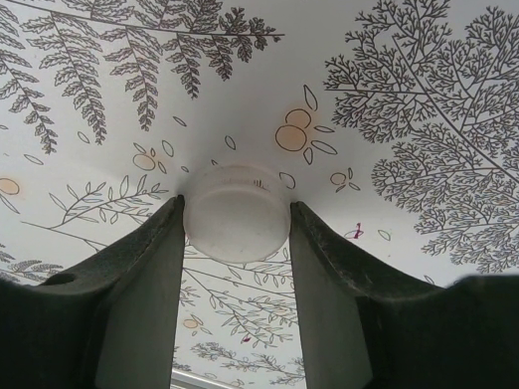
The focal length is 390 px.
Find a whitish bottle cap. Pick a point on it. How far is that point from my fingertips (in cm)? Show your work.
Where the fingertips would meet: pixel (237, 207), depth ≈ 14.9 cm
Whitish bottle cap: pixel (236, 218), depth ≈ 13.6 cm
Ahead = object depth - fingertip depth = 13.6 - 14.9 = -1.3 cm
Right of the fingertips ≈ 0.0 cm
Down from the fingertips ≈ 0.2 cm
Distance = sqrt(ahead^2 + right^2 + down^2) = sqrt((-1.3)^2 + 0.0^2 + 0.2^2) = 1.3 cm
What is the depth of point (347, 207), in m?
0.148
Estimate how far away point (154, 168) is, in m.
0.141
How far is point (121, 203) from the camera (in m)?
0.151
